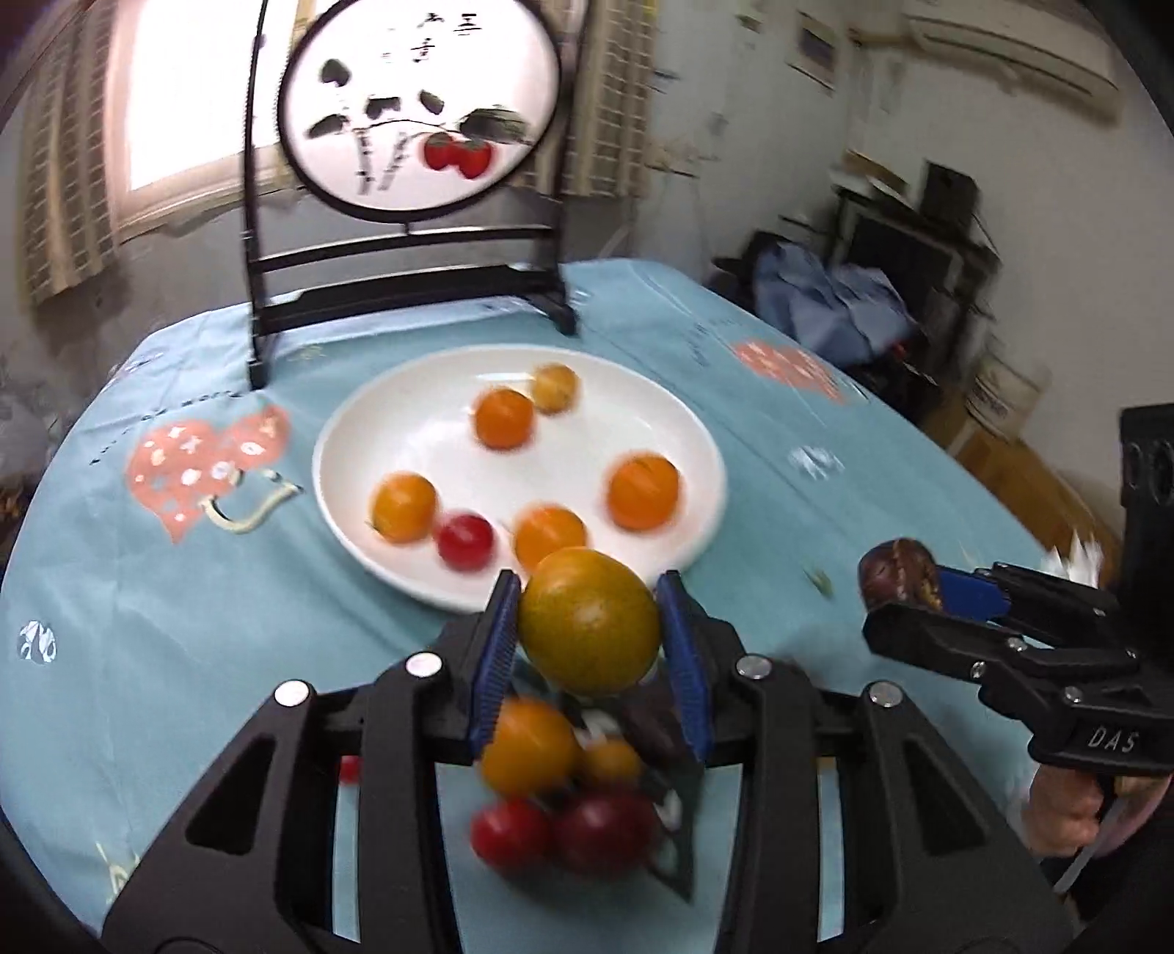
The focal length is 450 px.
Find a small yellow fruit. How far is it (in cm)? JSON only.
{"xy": [552, 385], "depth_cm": 33.3}
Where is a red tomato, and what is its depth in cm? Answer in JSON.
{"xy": [467, 541], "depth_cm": 21.2}
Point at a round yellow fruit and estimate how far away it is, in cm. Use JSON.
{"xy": [588, 621], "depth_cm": 10.9}
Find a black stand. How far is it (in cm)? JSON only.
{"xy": [536, 282], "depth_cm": 50.9}
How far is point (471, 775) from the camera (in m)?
0.151
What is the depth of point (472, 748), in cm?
6.4
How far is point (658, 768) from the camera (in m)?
0.163
